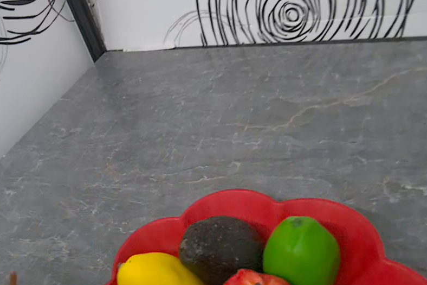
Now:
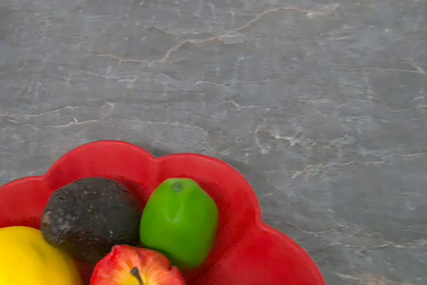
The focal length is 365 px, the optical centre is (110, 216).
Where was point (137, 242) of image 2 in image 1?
[261, 270]
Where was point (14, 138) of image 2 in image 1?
[153, 192]
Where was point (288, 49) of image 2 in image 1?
[419, 106]
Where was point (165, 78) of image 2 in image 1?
[288, 140]
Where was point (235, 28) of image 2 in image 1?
[360, 92]
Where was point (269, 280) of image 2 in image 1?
out of view
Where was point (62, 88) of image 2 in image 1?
[194, 152]
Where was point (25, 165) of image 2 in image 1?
[162, 213]
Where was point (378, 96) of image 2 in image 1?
out of view
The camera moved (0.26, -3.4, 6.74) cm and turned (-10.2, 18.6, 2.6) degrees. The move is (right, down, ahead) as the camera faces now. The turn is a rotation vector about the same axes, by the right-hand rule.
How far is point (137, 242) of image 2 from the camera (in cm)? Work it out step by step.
Match in image 1: (261, 270)
Lens distortion: small
Corrected for the turn = (261, 270) rotated by (10.2, -18.6, -2.6) degrees = (134, 199)
Parallax in y = 199 - 242 = -43 px
Pixels from centre = 199 - 216 = -17 px
Depth = (focal length * move down - pixels from centre * move ahead) / parallax = (365 * (-3.4) - (-17) * 6.74) / (-43) = (-1241 - (-114.58)) / (-43) = -1126.42 / (-43) = 26.2 cm
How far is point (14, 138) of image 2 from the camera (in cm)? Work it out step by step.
Match in image 1: (153, 192)
Lens distortion: small, but non-square pixels can throw off triangulation
Depth by eye ≈ 38.0 cm
